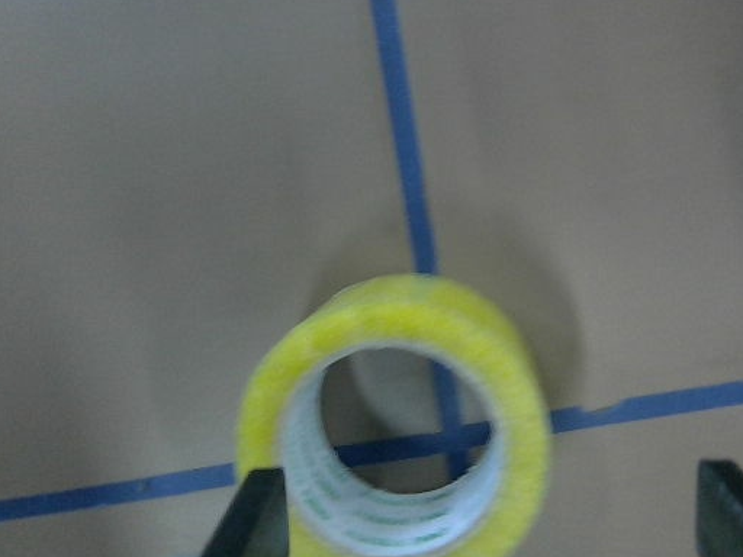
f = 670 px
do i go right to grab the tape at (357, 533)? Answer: No
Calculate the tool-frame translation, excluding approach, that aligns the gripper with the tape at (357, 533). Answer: 4.2 centimeters left and 6.5 centimeters down
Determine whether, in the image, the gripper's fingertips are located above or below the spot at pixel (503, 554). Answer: Above
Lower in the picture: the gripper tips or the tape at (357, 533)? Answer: The tape at (357, 533)
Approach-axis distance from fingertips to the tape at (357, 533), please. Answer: 8.9 centimeters
